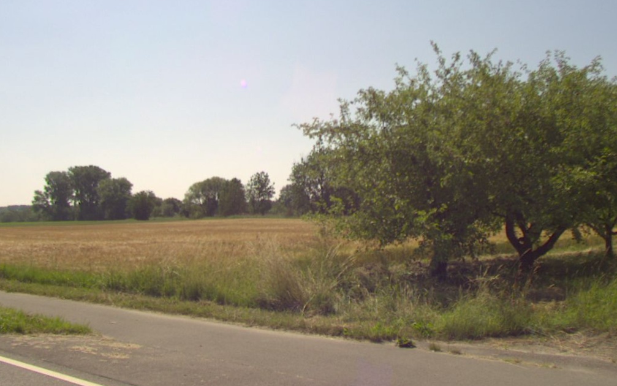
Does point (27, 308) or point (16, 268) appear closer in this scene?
point (27, 308)

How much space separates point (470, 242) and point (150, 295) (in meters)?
6.89

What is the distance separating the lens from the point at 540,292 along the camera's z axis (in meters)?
11.9

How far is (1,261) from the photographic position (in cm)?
2124

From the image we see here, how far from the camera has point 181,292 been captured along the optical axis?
12.5m

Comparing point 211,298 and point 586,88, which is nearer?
point 211,298

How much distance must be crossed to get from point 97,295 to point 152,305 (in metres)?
2.08

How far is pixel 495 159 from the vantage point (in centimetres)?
1278

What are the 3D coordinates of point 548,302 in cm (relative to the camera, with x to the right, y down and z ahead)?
(434, 195, 1134)

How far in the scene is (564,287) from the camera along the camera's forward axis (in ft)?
42.5

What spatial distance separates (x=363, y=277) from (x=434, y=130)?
390 centimetres

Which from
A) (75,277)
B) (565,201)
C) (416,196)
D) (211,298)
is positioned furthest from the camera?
(75,277)

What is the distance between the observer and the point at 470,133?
1403cm

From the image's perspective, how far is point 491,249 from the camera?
13.3 m

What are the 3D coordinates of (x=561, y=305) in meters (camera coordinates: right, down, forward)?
(4.34, 1.88, 10.75)

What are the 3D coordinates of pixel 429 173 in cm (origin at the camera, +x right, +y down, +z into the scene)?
(287, -46, 1482)

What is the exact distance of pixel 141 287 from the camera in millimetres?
13376

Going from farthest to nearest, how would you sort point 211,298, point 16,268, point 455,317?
point 16,268
point 211,298
point 455,317

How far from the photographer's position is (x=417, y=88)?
15.0 metres

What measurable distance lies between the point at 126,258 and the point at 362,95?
11281mm

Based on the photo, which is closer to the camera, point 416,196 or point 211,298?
point 211,298

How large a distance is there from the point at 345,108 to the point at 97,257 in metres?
11.9

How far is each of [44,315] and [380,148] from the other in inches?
291
